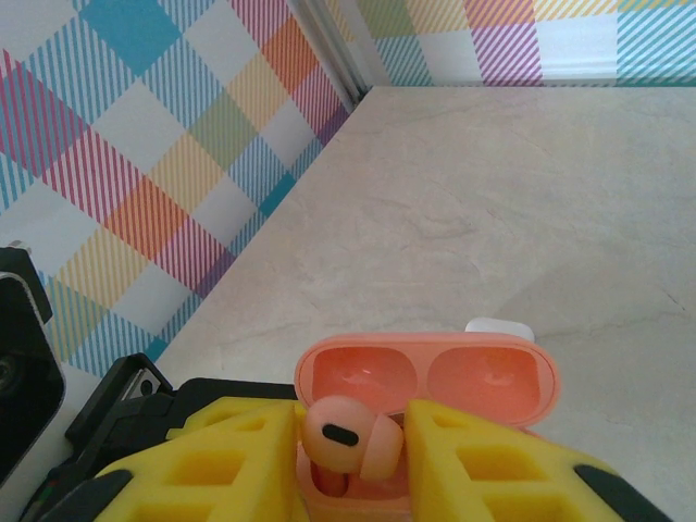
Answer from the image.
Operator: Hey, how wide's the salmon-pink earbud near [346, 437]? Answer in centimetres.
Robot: Around 1.4 cm across.
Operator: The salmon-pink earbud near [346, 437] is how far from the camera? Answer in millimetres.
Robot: The salmon-pink earbud near [346, 437] sits about 85 mm away.
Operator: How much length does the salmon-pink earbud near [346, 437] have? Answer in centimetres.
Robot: 2.0 cm or so.
